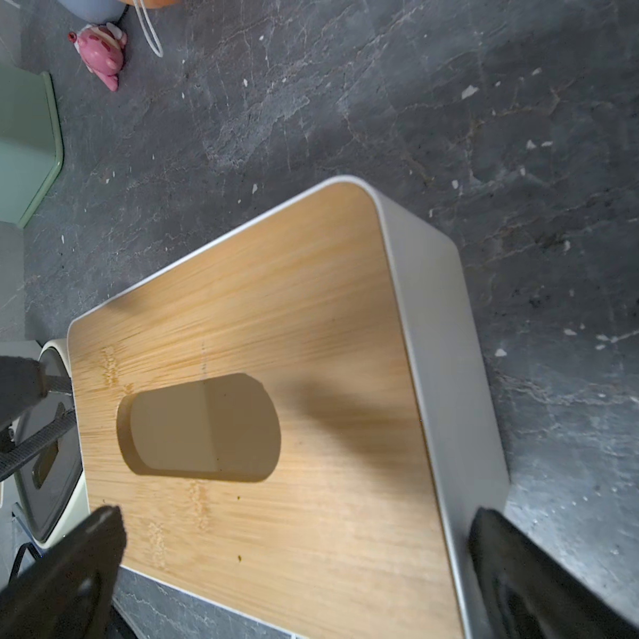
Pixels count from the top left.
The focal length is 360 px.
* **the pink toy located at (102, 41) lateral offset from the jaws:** Left by 18.1 centimetres.
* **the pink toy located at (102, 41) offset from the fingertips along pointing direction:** 32.5 centimetres.
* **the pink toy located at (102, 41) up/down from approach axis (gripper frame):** Up by 15.3 centimetres.
